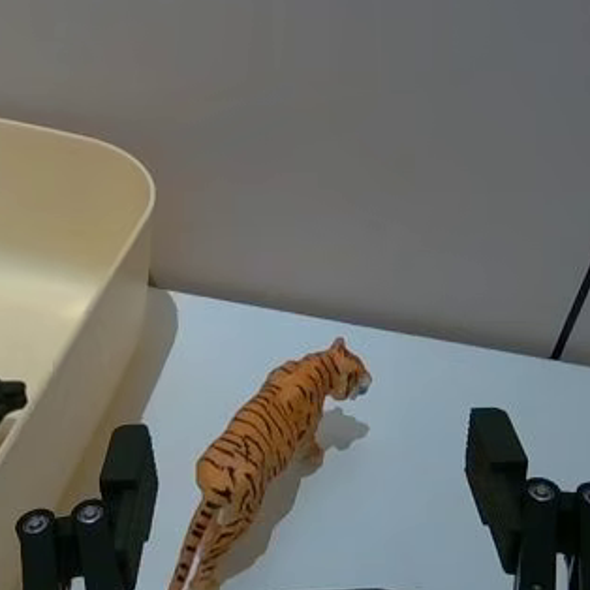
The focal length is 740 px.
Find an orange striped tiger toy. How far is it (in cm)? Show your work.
Location: (271, 431)
Endpoints: (177, 564), (348, 349)
Apparent size = sqrt((348 - 177)^2 + (564 - 349)^2) = 275 px
True size: about 9.7 cm
Distance = focal length * true size / apparent size = 740 * 9.7 / 275 = 26.1 cm
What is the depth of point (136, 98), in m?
0.322
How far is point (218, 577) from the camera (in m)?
0.267
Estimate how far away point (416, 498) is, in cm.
30.1
